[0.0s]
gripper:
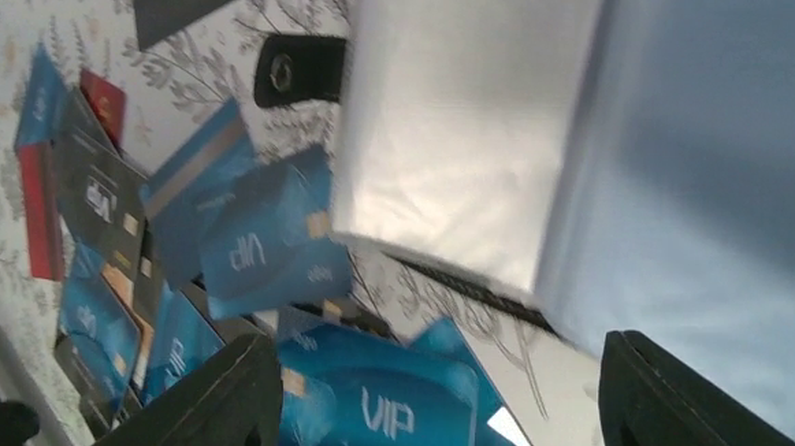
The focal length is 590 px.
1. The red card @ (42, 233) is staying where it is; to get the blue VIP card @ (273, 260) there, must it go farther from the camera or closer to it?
farther
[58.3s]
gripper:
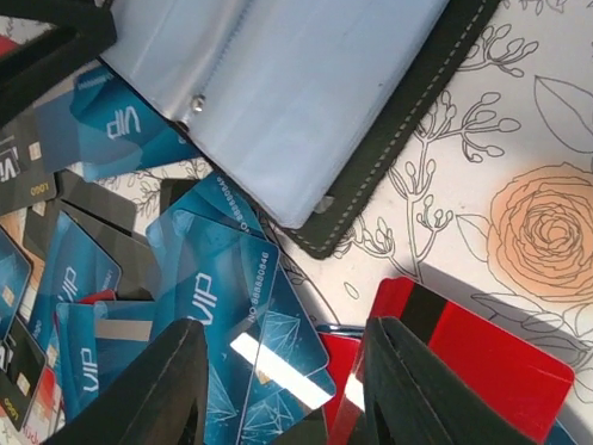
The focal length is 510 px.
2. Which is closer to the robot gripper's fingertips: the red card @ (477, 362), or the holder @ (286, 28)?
red card
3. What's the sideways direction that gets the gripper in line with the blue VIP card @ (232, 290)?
left
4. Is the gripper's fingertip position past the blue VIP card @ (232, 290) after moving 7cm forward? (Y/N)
N
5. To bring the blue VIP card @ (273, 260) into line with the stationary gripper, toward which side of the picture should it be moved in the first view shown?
right
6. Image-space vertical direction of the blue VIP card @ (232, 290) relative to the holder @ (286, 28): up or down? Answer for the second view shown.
down
